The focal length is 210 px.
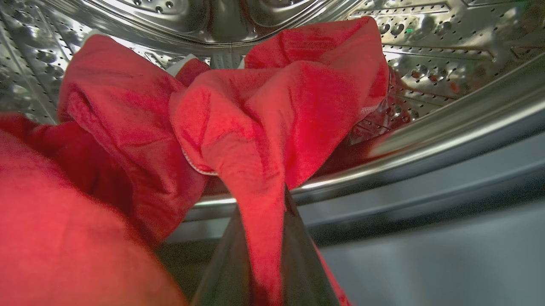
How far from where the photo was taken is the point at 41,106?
0.192 metres

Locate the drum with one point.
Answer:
(426,38)
